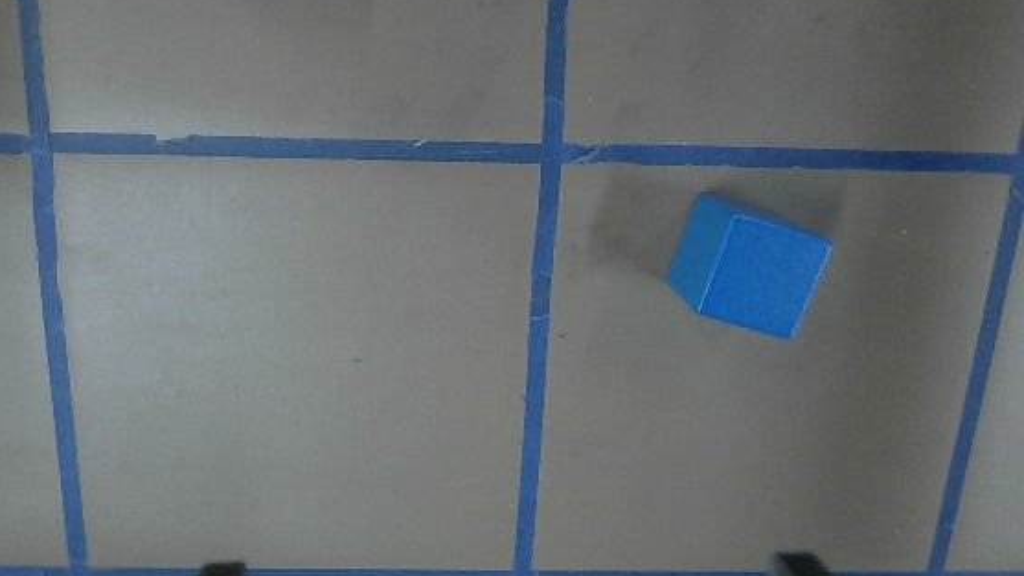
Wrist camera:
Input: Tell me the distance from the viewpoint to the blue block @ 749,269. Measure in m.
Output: 0.380 m
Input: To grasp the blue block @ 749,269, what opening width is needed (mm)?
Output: 66 mm
